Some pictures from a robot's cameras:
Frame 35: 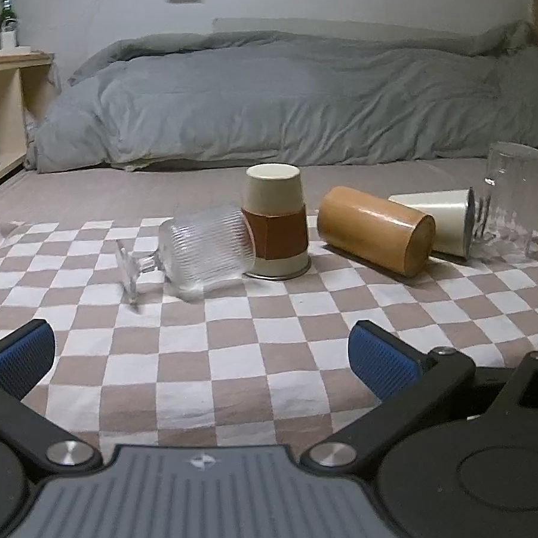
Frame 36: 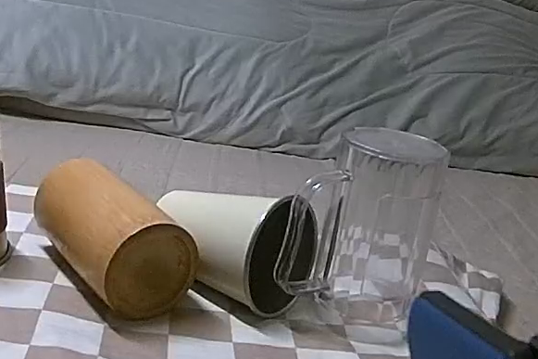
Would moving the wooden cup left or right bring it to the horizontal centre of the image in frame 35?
left
